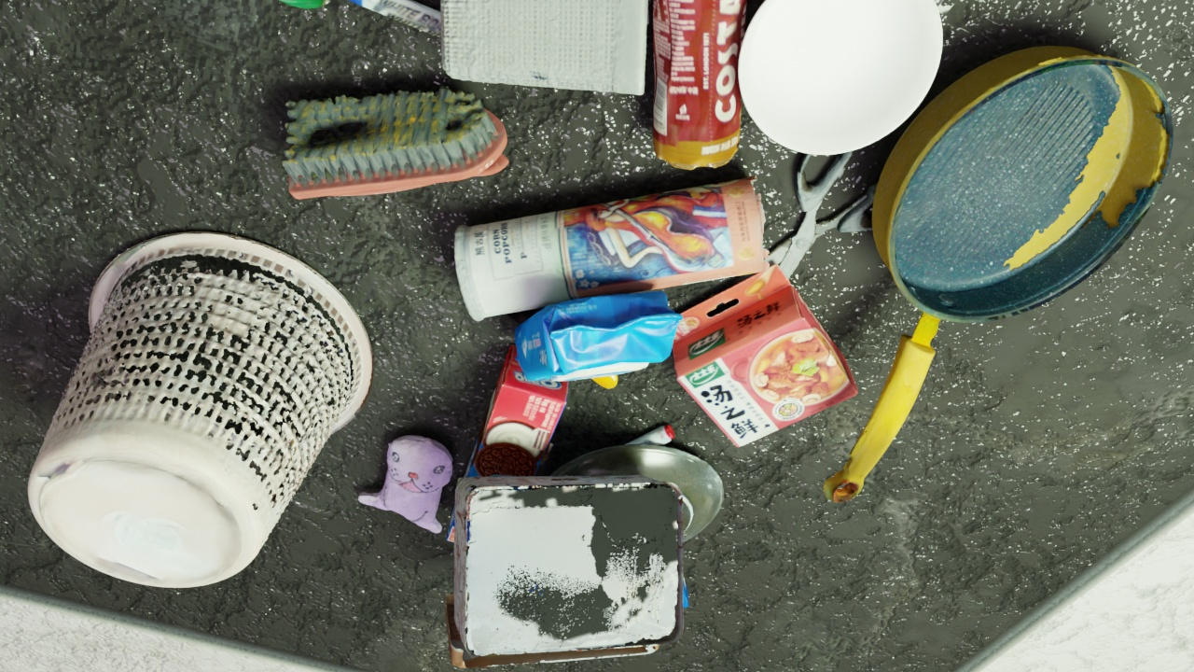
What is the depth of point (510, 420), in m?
0.725
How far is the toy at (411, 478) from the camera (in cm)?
78.2
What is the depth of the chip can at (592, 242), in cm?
61.4
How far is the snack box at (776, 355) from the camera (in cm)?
68.9
